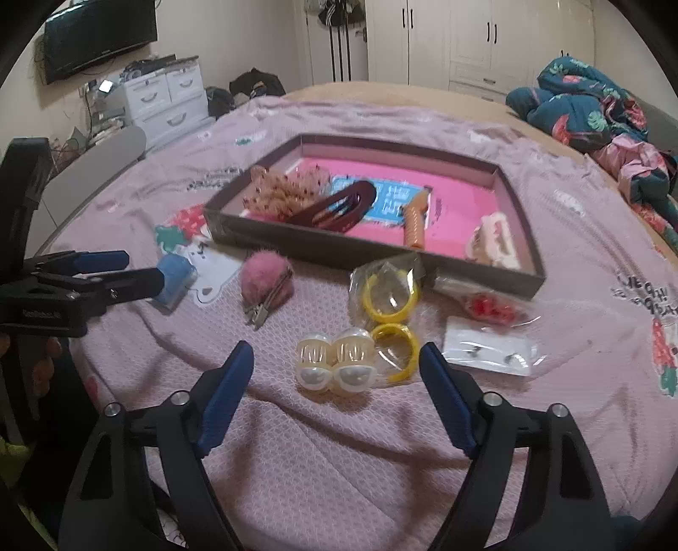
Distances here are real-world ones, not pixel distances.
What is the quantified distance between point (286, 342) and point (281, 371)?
0.021 metres

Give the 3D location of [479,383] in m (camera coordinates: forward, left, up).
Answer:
(0.135, -0.090, -0.065)

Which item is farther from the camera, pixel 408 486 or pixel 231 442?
pixel 231 442

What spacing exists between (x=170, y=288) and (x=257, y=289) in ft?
0.272

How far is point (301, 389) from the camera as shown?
143 millimetres

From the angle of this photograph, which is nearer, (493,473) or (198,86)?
(493,473)

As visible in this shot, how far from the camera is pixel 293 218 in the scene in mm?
214

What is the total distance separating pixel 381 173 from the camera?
0.325 meters

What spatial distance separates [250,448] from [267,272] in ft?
0.373

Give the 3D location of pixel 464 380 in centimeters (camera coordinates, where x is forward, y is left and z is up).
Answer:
(8.0, -4.6, -3.7)

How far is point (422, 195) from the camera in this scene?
0.818 feet

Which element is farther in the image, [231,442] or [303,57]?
[303,57]

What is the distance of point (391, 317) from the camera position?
0.517ft

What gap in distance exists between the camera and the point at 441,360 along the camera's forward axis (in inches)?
3.69

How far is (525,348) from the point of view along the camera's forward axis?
141 mm

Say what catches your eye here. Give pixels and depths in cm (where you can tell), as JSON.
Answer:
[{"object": "earring card", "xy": [487, 352], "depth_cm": 14.3}, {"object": "orange spiral tie", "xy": [415, 224]}, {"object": "pink pompom clip", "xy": [265, 281], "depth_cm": 17.1}, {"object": "dark red clip", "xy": [339, 203], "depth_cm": 23.7}, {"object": "blue case", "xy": [171, 281], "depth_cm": 18.3}, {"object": "shallow brown box", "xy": [321, 250], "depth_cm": 19.8}]

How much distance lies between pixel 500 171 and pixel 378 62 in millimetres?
2531

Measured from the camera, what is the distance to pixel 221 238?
23.3 cm
